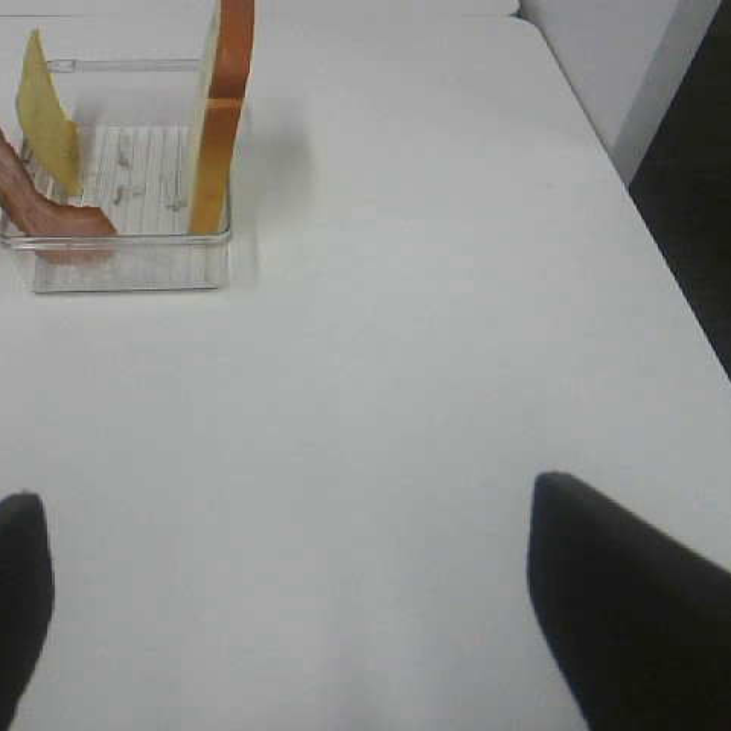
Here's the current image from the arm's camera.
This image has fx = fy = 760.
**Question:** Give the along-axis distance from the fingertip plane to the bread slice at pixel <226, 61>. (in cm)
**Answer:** The bread slice at pixel <226, 61> is 34.1 centimetres ahead.

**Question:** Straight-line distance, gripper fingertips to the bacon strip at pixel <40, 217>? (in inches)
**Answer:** approx 14.6 inches

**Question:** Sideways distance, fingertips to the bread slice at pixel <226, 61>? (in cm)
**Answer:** Estimate: 2.1 centimetres to the left.

